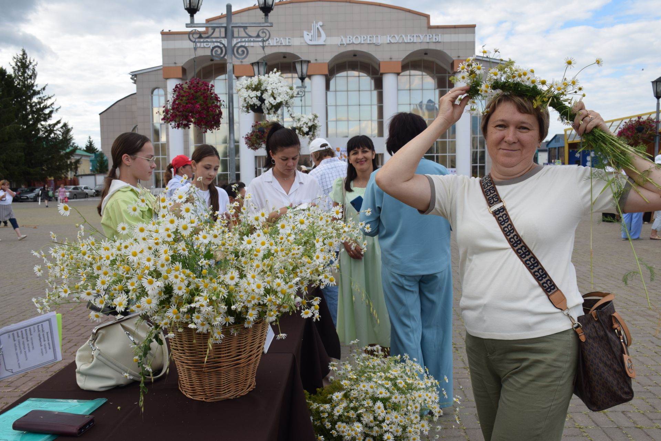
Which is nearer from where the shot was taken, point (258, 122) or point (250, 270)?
point (250, 270)

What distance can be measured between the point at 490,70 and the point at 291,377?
1.58 metres

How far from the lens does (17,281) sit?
9.23m

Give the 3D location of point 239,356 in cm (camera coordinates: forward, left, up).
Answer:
(181, 33, -50)

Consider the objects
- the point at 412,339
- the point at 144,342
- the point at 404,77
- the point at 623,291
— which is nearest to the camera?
the point at 144,342

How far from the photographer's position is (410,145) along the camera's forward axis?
2.21m

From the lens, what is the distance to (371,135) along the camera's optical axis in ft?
109

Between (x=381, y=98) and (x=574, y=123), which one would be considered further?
(x=381, y=98)

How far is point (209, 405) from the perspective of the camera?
5.98 ft

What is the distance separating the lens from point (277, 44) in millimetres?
30938

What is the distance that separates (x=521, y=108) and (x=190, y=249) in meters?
1.43

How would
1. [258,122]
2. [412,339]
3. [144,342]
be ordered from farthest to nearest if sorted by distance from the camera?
1. [258,122]
2. [412,339]
3. [144,342]

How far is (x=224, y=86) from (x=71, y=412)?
34161 millimetres

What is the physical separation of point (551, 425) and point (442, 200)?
3.30 ft

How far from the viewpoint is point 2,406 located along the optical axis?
13.5 ft

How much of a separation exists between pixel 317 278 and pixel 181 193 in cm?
57

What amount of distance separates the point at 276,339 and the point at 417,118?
6.24 ft

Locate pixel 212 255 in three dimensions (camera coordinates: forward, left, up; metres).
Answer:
(1.61, 0.38, -0.11)

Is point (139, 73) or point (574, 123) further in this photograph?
point (139, 73)

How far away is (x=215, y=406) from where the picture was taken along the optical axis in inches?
71.6

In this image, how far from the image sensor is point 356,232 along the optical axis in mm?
2102

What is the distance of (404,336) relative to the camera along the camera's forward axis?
3.54 m

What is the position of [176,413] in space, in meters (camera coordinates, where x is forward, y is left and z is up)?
(1.77, 0.55, -0.69)
